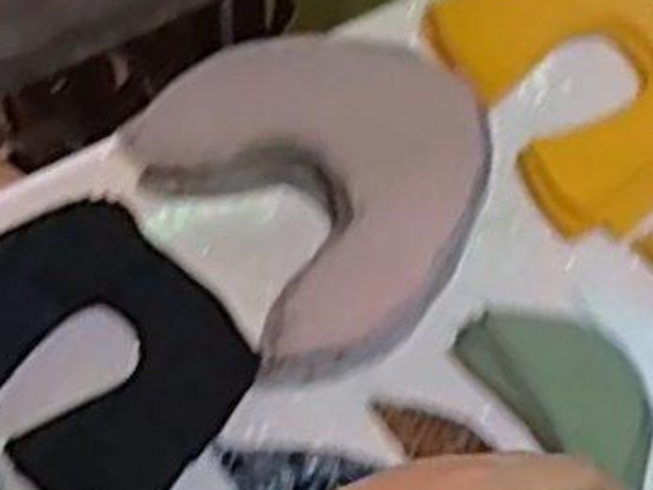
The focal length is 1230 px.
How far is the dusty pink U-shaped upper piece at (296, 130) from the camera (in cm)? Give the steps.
Opposite edges: (220, 52), (402, 342)
Physical size ≈ 18.6 cm
Size in the image = √((402 - 220)² + (342 - 52)²) = 342 px
Depth = focal length × physical size / size in the image = 1230 × 18.6 / 342 = 66.9 cm
